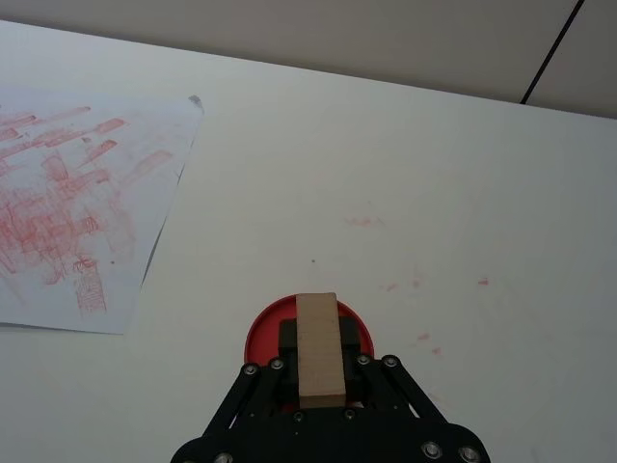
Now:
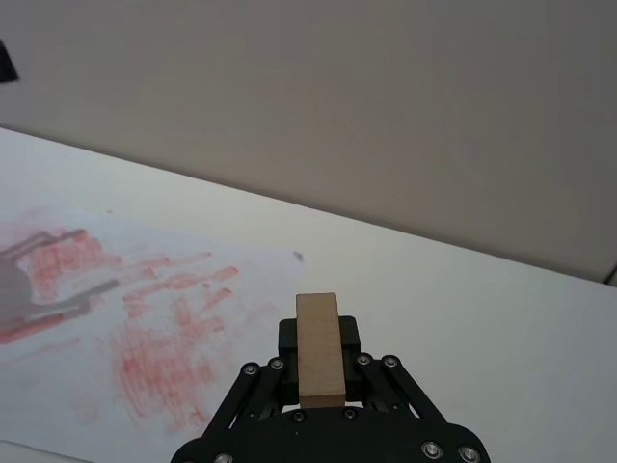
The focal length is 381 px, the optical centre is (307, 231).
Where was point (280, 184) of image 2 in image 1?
[169, 30]
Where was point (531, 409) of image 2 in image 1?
[444, 218]
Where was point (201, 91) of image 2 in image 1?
out of view
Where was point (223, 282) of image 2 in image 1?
[106, 134]
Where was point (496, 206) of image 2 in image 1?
[409, 23]
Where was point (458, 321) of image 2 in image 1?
[372, 148]
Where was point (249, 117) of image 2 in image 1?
out of view
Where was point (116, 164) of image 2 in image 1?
out of view
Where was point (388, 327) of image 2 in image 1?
[297, 160]
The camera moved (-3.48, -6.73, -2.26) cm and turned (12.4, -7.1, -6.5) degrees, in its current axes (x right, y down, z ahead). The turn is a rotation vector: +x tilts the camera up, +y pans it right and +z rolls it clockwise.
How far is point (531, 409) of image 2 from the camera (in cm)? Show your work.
Same point in image 1: (444, 218)
Lens distortion: small
With the camera's turn undone = (444, 218) rotated by (-12.4, 7.1, 6.5) degrees = (500, 323)
Shift in y = 323 - 409 = -86 px
Pixels from centre = 323 - 231 = 92 px
Depth = (focal length × move down - pixels from centre × move ahead) / shift = (381 × (-6.73) - 92 × (-2.26)) / (-86) = (-2564.13 - (-207.92)) / (-86) = -2356.21 / (-86) = 27.4 cm
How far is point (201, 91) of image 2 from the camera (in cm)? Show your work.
Same point in image 1: out of view, so can't triangulate
Depth ≈ 39.3 cm
